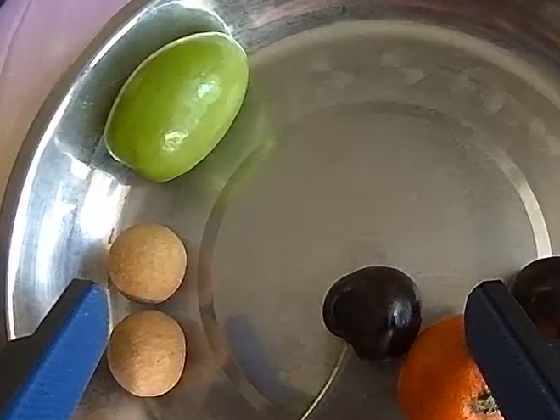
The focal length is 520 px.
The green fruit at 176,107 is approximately 3.7 cm in width.
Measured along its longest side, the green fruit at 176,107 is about 5.4 cm.
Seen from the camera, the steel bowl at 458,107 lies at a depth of 17.4 cm.
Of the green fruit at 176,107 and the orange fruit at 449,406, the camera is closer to the orange fruit.
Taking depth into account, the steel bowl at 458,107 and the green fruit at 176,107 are 9.5 cm apart.
